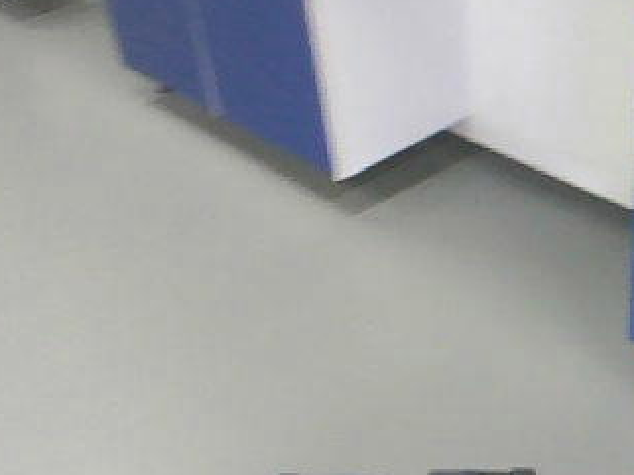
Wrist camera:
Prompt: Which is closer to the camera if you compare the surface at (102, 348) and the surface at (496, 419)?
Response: surface at (496, 419)

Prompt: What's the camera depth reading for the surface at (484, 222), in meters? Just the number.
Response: 1.79

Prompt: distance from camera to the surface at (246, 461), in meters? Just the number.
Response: 1.36

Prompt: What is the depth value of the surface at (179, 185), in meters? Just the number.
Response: 2.04

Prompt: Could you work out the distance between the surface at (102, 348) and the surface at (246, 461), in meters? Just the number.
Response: 0.38

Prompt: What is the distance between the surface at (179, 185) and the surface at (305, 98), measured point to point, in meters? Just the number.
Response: 0.38

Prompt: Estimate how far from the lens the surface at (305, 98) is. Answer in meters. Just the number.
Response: 1.80

